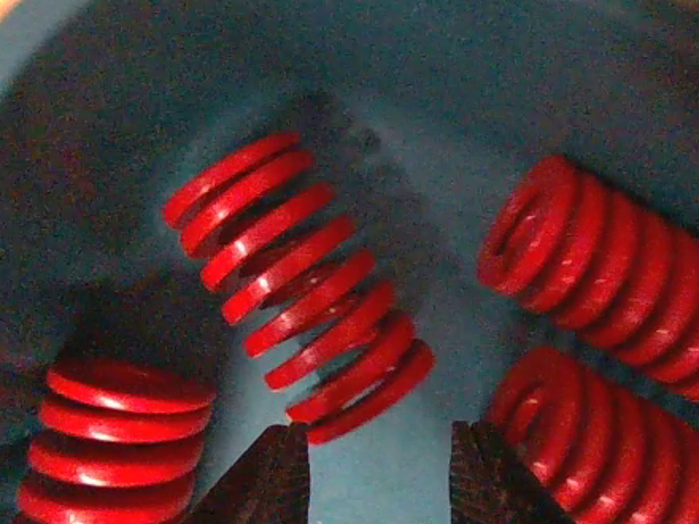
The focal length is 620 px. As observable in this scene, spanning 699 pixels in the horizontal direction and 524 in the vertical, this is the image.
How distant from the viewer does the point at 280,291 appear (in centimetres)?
10.9

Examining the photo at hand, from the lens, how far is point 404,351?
11.3cm

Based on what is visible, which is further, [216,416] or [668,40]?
[216,416]

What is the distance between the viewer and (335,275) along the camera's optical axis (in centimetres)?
10.9

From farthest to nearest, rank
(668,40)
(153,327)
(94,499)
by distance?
(153,327) → (94,499) → (668,40)

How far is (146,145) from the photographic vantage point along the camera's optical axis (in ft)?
0.369

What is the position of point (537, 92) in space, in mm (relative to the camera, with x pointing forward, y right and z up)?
(99, 31, 28)

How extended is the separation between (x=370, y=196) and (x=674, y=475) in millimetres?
79

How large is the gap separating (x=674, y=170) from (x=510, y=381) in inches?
2.01

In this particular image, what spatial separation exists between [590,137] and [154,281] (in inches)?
3.50

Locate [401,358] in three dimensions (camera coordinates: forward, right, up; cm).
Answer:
(11.3, 0.9, -1.7)

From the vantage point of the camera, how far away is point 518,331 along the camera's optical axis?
13.6 centimetres

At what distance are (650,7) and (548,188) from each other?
0.044 meters

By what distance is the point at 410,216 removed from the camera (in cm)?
13.3

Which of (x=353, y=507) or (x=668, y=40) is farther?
(x=353, y=507)

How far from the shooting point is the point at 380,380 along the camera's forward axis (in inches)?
4.35

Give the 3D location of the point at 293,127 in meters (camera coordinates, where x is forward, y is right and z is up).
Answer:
(0.128, -0.012, 0.028)

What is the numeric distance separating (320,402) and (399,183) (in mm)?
51

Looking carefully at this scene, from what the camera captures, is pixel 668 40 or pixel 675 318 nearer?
pixel 668 40

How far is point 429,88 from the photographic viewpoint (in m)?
0.111

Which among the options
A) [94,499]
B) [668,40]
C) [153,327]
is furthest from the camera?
[153,327]

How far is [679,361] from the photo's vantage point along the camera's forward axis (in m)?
0.114

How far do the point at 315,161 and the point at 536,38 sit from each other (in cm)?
5.7
